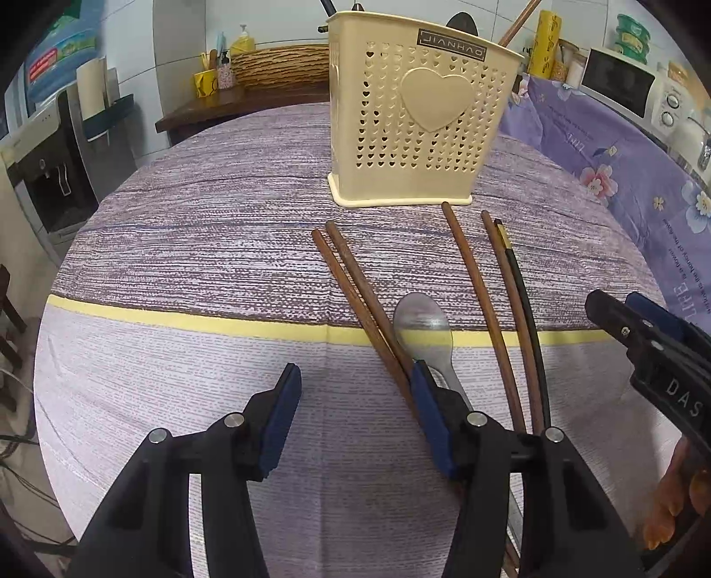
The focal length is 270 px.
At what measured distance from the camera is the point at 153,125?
547mm

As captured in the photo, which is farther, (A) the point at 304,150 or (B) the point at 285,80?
(B) the point at 285,80

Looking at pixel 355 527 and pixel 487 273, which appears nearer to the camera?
pixel 355 527

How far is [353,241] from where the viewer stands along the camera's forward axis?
7.52 inches

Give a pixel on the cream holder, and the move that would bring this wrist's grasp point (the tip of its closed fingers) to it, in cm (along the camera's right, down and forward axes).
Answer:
(418, 120), offset (4.5, -16.2, 3.1)

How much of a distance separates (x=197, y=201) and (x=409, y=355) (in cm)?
22.7

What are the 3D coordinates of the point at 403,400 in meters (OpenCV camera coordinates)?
(0.023, 0.050, 0.126)

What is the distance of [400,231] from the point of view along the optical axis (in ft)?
0.661

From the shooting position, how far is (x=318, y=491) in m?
0.097

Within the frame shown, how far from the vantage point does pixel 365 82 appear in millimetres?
136

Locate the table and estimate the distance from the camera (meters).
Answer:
(199, 249), 0.178 meters

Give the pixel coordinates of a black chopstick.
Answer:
[527, 307]

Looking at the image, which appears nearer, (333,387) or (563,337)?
(333,387)

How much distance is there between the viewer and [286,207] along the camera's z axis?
212 mm

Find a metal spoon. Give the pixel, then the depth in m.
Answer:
(425, 338), 0.145 m

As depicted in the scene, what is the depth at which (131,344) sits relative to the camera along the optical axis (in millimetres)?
128

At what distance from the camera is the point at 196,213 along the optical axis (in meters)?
0.206

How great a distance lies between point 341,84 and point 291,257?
0.124 meters

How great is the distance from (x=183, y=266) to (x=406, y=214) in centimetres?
17.9

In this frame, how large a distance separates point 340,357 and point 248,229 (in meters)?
0.125

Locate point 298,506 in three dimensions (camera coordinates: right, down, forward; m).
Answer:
(-0.025, 0.090, 0.091)
